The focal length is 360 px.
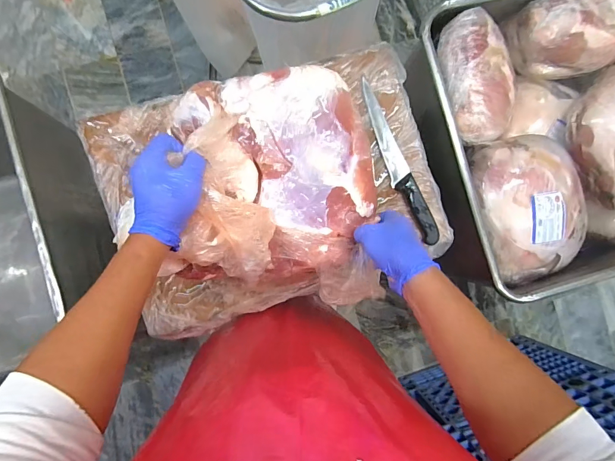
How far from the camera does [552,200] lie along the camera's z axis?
0.742 m

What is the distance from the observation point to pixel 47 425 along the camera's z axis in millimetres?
286

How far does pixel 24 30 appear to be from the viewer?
1305mm

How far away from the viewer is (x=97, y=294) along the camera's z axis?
0.366 metres

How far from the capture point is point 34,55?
131.4cm

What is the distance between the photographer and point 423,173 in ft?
2.209

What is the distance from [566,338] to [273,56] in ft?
4.974

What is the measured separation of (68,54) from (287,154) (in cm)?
126.8

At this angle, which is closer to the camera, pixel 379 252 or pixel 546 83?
pixel 379 252

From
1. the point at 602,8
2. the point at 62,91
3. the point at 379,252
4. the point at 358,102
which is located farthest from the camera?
the point at 62,91

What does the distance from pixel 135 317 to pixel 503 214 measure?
0.707m

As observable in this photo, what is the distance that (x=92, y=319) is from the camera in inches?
13.68

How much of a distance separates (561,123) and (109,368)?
0.973 m

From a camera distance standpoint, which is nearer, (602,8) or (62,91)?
(602,8)

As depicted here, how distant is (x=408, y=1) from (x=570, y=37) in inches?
31.87

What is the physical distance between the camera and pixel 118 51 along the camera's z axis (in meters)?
1.338

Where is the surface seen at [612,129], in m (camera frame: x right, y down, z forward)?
(0.651, -0.216, 0.753)

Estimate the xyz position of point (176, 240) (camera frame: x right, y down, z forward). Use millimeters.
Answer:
(-150, 12, 424)

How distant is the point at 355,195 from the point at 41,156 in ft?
2.334

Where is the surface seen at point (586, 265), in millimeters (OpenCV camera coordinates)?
(624, 79, 789)

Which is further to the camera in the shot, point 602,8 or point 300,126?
point 602,8

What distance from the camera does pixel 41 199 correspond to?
0.781m

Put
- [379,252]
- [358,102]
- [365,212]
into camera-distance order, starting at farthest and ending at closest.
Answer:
1. [358,102]
2. [365,212]
3. [379,252]
